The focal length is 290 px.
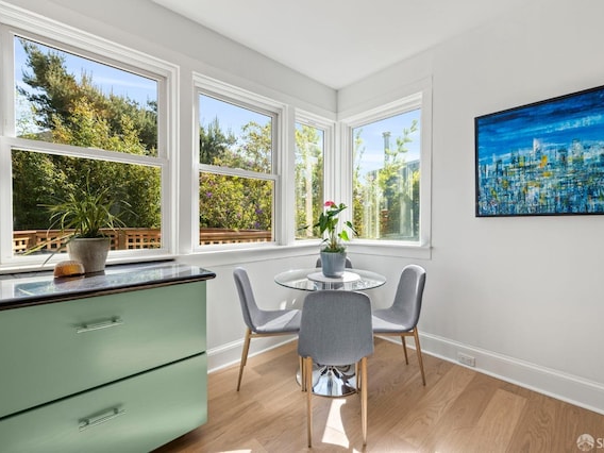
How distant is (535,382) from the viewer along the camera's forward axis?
1990mm

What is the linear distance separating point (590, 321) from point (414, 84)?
2.25 meters

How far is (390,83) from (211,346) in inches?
115

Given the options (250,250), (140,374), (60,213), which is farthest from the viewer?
(250,250)

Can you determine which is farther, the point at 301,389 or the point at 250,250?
the point at 250,250

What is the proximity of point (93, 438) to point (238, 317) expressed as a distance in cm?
130

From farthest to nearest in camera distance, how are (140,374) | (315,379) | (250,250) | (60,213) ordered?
(250,250) > (315,379) > (60,213) > (140,374)

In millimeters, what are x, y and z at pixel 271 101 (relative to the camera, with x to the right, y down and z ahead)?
(-288, -1204, 2787)

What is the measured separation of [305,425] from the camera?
1690 millimetres

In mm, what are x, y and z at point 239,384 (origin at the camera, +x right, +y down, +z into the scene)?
(-444, 1133, 2081)

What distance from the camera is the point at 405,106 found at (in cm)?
286

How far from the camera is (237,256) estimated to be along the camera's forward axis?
8.19 feet

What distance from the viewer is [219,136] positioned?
8.36 ft

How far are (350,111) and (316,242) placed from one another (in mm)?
1535

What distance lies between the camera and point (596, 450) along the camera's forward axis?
1.47 meters

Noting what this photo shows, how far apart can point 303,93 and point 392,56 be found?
927 mm

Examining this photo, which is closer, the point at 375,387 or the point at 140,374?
the point at 140,374

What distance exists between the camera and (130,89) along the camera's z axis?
2086mm

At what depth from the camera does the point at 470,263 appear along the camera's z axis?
233cm

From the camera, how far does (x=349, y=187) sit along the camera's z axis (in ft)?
11.1

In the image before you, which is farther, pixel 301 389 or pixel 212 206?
pixel 212 206

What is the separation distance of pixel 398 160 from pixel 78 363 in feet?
9.51

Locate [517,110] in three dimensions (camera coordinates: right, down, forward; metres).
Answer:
(1.54, -0.83, 2.02)
